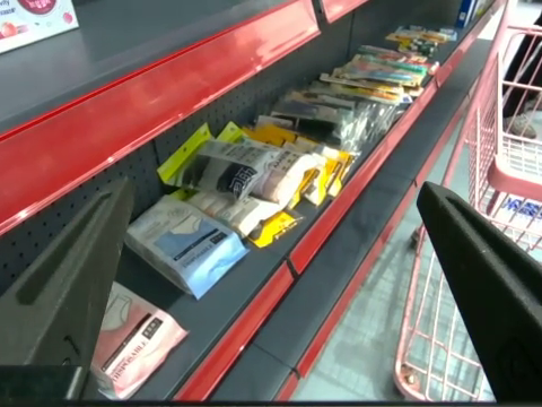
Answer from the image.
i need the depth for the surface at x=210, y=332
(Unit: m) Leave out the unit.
0.54
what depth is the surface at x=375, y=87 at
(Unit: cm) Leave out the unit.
104
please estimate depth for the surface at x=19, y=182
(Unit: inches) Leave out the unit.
7
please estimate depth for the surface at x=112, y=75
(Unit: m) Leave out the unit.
0.21
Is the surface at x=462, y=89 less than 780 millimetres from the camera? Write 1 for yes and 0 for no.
0
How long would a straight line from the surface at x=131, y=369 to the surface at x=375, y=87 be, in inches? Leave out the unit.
36
